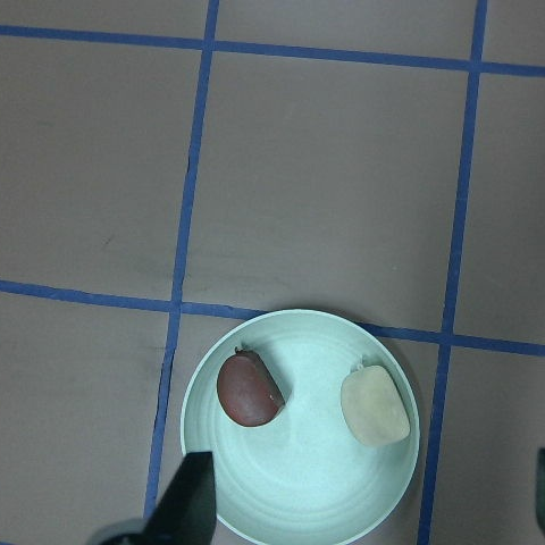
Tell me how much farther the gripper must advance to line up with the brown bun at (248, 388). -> Estimated 265 millimeters.
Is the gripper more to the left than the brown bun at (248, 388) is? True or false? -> False
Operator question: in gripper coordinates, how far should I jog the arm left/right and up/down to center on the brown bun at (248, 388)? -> You'd move 81 millimeters left and 65 millimeters down.
